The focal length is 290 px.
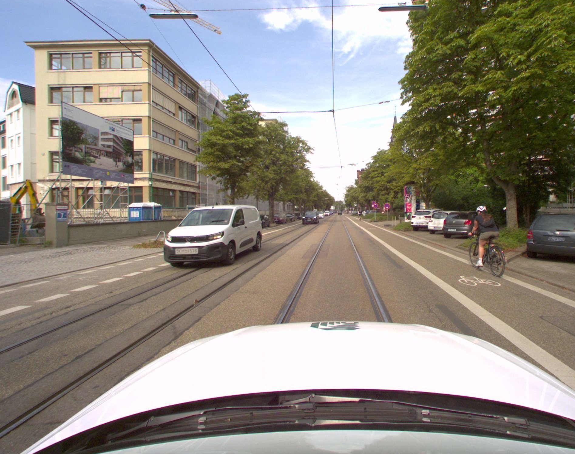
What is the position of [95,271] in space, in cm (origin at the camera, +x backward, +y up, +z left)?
(-932, -121, 531)

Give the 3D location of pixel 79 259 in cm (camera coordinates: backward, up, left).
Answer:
(-1218, -112, 746)

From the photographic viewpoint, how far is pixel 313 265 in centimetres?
825

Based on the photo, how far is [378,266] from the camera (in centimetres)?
775

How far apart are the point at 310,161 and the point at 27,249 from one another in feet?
88.0

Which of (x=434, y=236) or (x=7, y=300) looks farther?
(x=434, y=236)

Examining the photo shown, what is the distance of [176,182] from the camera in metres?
41.9

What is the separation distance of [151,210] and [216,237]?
1660 cm

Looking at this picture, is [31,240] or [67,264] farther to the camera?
[31,240]

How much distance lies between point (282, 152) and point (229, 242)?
96.5 feet

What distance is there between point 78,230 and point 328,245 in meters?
12.4

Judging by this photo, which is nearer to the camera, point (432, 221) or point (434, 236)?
point (434, 236)

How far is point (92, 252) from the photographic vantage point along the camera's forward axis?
13641mm

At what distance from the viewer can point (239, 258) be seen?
967 cm

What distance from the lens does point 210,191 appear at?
159 feet

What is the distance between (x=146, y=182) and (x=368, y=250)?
3215 centimetres

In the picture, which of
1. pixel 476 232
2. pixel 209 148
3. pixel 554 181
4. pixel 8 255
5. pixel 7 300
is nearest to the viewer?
pixel 7 300

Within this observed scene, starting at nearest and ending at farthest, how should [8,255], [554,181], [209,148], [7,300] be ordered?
1. [7,300]
2. [8,255]
3. [554,181]
4. [209,148]

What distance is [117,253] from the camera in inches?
529

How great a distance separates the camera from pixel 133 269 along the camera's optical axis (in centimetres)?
921

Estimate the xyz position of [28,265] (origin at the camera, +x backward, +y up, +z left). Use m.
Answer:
(-10.93, -1.18, 8.17)

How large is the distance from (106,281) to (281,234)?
43.5 feet

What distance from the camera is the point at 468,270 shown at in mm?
7043
